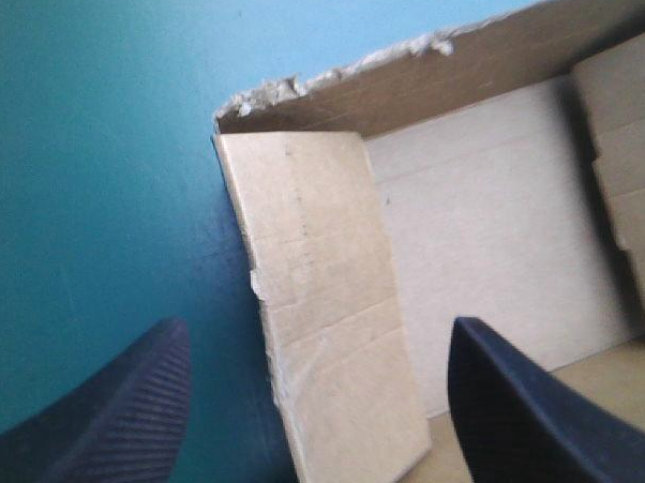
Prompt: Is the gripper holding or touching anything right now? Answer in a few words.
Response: Nothing that can be seen.

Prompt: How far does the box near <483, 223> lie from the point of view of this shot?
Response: The distance between the lens and the box near <483, 223> is 333 mm.

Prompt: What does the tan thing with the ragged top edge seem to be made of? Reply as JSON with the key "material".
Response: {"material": "cardboard"}

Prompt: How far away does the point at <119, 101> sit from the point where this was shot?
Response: Measured from the camera, the point at <119, 101> is 311 mm away.

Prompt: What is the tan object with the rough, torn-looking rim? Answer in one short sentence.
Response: It is an open box.

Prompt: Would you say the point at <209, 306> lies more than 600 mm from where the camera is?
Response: No.

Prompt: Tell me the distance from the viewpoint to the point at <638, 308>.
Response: The depth of the point at <638, 308> is 336 mm.

